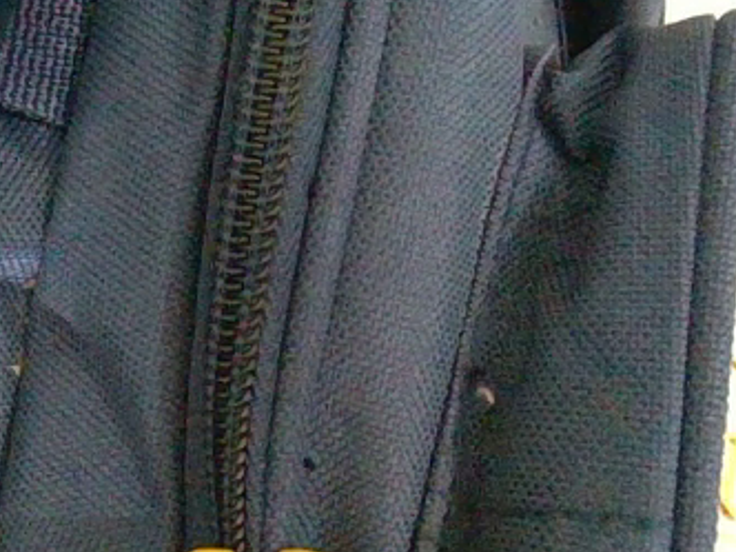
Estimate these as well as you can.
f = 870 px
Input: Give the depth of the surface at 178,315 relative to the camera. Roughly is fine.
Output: 4 inches
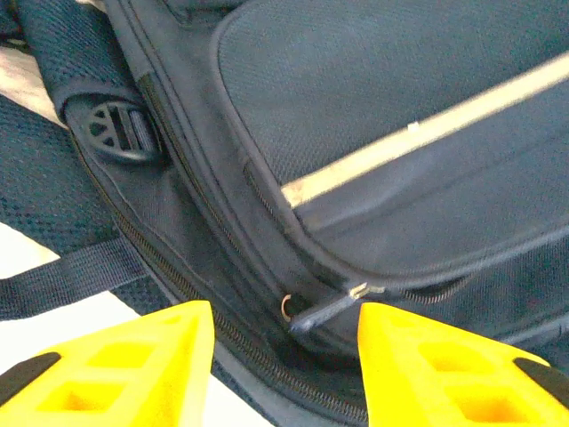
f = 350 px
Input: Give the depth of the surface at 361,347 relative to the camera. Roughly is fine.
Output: 4 inches
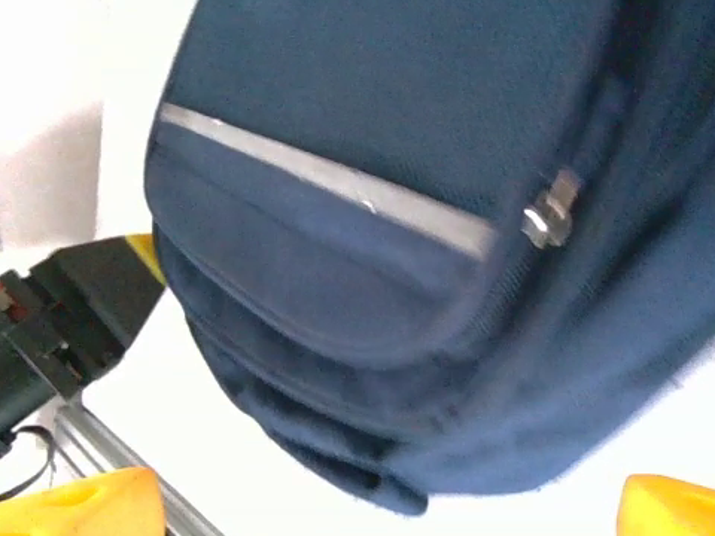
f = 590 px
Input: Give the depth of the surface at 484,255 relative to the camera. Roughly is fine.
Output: 6 inches
